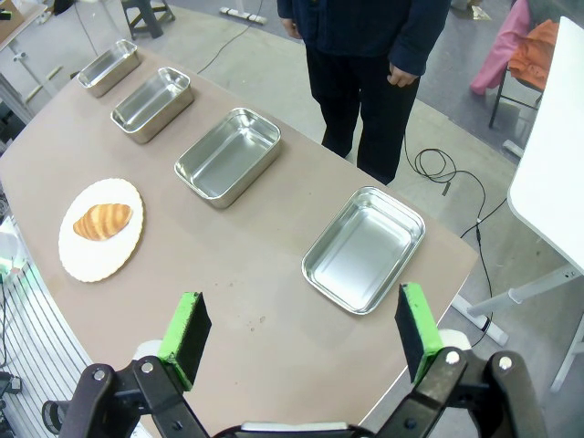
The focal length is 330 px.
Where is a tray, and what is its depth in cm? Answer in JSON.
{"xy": [356, 260], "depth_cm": 52.4}
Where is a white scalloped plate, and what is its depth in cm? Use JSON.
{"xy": [89, 260], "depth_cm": 56.1}
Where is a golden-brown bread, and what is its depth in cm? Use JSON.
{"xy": [104, 221], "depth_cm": 56.3}
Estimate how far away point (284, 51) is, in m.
2.072
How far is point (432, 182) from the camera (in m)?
1.565
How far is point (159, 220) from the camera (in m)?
0.589
